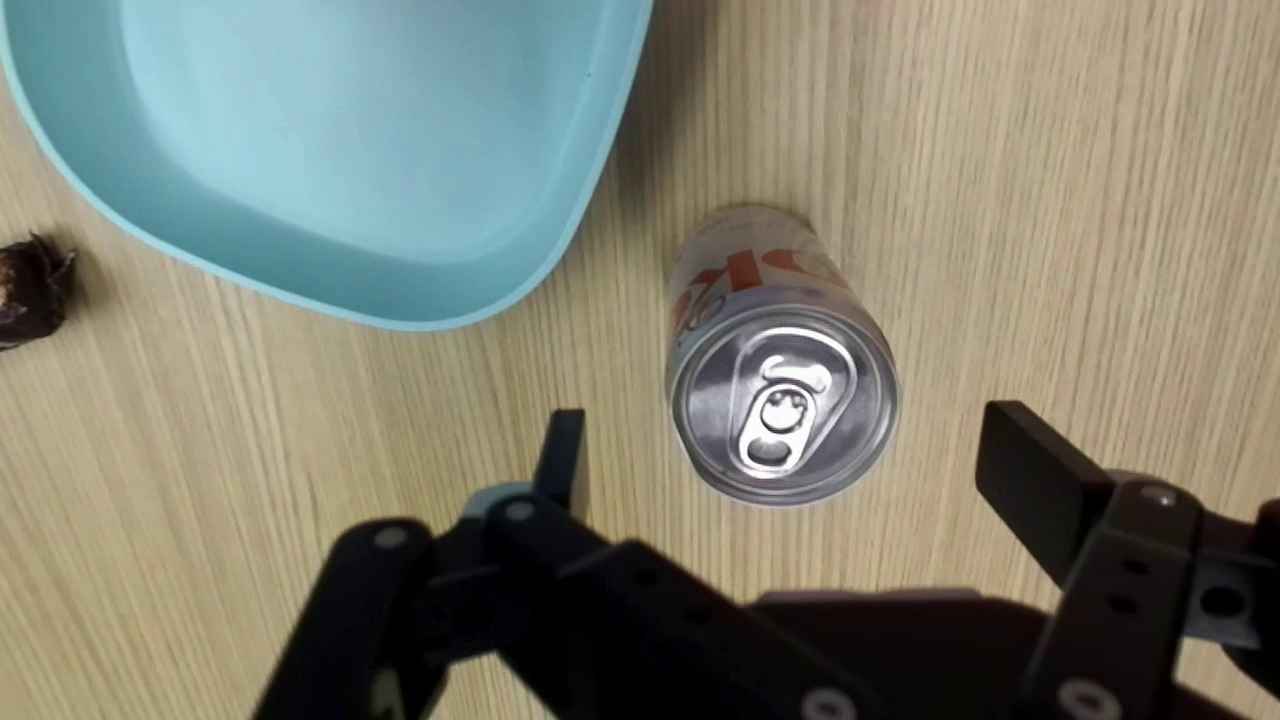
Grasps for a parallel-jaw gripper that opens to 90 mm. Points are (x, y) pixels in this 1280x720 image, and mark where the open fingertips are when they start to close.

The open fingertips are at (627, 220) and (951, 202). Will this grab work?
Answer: No

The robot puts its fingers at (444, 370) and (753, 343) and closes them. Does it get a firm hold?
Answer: No

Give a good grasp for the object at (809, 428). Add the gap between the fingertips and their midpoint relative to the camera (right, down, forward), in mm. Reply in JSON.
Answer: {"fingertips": [[636, 392], [915, 323]], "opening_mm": 76, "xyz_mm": [33, 2, 195]}

